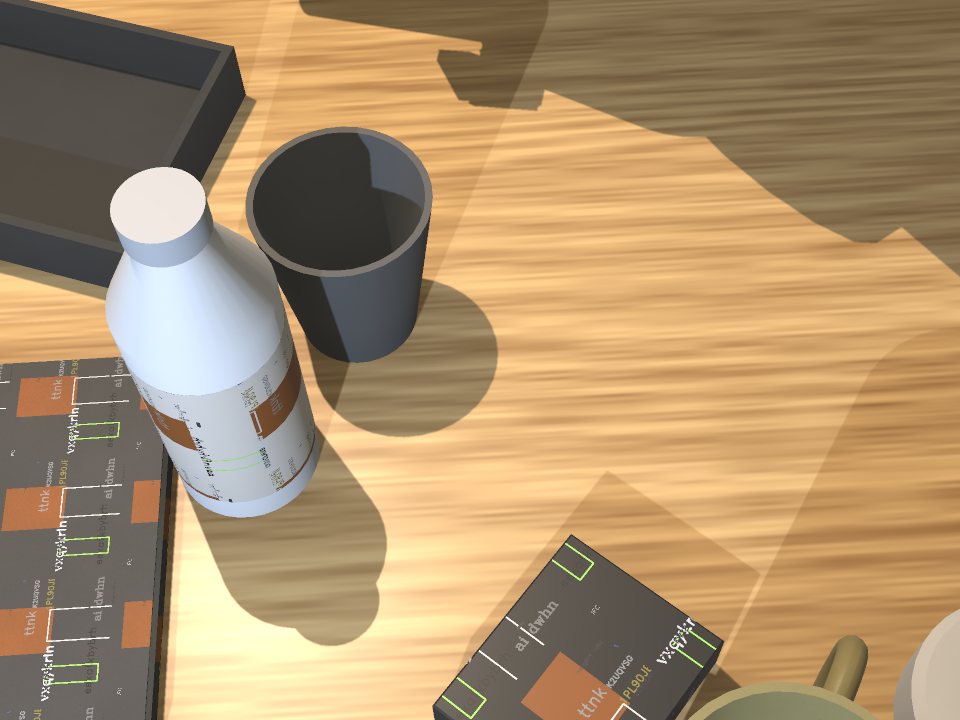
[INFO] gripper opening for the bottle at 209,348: 58 millimeters
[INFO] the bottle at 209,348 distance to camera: 458 millimeters
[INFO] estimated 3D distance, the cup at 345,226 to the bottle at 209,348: 157 millimeters
